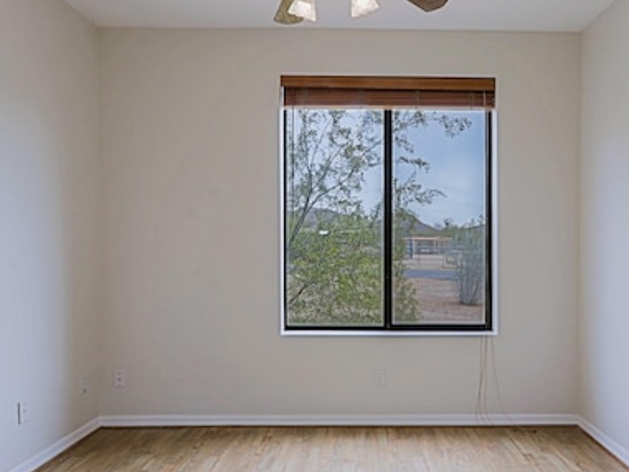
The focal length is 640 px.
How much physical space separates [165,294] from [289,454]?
1410mm

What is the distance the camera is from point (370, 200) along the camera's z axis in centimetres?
451

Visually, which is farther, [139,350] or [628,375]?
[139,350]

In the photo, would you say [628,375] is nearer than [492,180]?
Yes

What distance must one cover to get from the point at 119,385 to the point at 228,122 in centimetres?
193

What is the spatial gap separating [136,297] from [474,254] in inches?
92.3

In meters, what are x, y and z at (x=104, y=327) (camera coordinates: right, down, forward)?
(-1.41, 0.62, 4.50)

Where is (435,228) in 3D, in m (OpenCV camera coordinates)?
(0.85, -0.05, 4.48)

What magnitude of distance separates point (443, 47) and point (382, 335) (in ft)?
6.61

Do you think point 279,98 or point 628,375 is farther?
point 279,98

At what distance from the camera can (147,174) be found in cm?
449

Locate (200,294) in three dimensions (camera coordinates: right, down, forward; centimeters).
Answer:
(-76, 40, 444)

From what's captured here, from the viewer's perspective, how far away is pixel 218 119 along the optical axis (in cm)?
445

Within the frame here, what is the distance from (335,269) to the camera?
4508 millimetres

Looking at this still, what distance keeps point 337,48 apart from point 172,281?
1.93 m

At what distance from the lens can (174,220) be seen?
4.47 meters

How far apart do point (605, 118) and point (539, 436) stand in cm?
207

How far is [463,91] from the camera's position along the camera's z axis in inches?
172

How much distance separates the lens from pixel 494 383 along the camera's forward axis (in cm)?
430

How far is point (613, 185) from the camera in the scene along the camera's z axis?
3.73m

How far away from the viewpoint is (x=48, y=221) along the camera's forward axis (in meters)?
3.85
